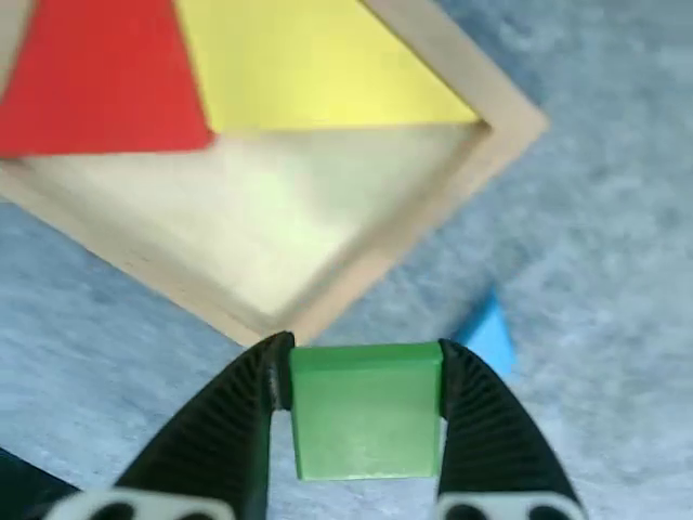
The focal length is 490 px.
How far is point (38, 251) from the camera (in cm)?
17.1
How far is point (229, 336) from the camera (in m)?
0.172
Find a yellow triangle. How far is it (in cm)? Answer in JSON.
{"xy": [279, 64], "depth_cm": 11.9}
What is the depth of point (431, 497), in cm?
22.7
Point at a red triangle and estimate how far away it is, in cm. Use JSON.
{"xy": [102, 81], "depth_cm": 12.5}
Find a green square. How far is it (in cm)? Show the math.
Location: (364, 414)
Endpoints: (292, 415), (437, 409)
Size in pixels = sqrt((437 - 292)^2 + (415 - 409)^2) = 145 px
True size ≈ 3.3 cm
Depth = focal length * true size / size in pixels = 490 * 3.3 / 145 = 11.2 cm
